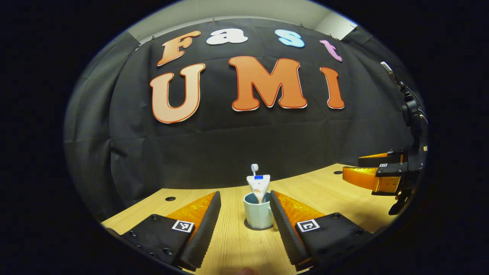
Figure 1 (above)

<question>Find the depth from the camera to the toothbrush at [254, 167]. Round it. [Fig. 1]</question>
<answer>roughly 32 centimetres</answer>
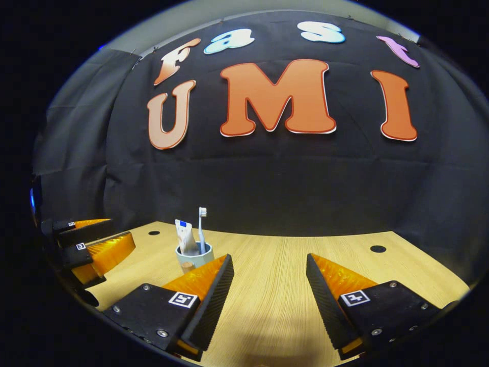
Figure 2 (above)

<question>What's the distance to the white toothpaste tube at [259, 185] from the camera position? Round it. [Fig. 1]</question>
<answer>roughly 25 centimetres</answer>
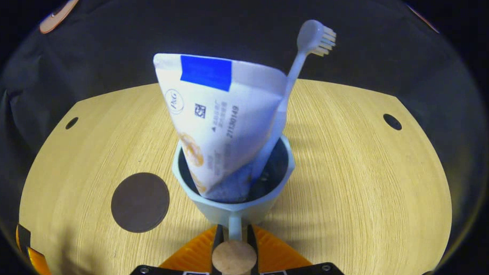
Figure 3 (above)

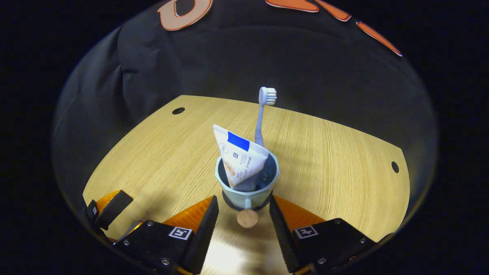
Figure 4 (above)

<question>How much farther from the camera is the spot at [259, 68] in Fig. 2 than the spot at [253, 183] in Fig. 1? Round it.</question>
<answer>22 centimetres</answer>
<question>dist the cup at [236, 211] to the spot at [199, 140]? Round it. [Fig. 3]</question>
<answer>roughly 6 centimetres</answer>
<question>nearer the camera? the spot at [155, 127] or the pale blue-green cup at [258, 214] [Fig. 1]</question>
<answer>the pale blue-green cup at [258, 214]</answer>
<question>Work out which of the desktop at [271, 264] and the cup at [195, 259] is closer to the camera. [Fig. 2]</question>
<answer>the cup</answer>
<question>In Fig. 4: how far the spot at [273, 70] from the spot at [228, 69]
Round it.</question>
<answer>roughly 16 centimetres</answer>
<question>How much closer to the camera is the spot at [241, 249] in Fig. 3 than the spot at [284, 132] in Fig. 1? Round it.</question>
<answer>49 centimetres</answer>
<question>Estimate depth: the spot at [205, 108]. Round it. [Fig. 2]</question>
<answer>roughly 57 centimetres</answer>
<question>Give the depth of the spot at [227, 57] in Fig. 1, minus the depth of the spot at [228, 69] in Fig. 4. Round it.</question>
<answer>10 centimetres</answer>
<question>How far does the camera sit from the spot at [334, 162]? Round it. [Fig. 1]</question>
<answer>roughly 63 centimetres</answer>
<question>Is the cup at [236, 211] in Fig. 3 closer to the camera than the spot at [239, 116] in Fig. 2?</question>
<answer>yes</answer>
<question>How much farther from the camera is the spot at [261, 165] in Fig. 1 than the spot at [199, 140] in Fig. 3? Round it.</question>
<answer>51 centimetres</answer>
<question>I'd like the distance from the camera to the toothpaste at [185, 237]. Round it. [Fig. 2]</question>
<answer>roughly 29 centimetres</answer>
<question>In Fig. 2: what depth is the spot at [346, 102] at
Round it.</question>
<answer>roughly 40 centimetres</answer>
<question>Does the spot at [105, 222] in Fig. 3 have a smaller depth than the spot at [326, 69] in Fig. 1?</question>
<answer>yes</answer>
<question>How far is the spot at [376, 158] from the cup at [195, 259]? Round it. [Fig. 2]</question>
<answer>roughly 62 centimetres</answer>
